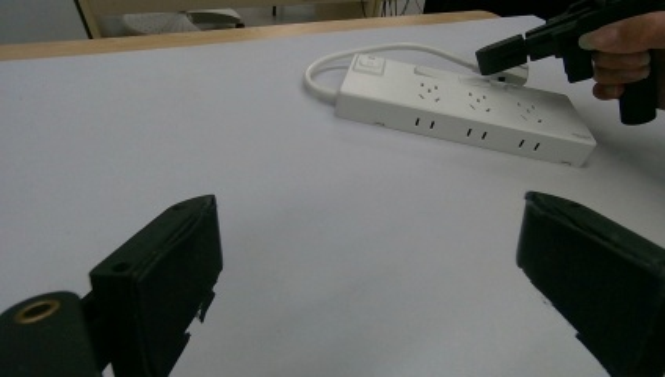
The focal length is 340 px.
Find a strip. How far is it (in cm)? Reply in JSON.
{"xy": [461, 107], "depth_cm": 29.1}
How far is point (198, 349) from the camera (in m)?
0.15
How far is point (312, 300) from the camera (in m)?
0.18
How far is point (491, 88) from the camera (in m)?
0.32
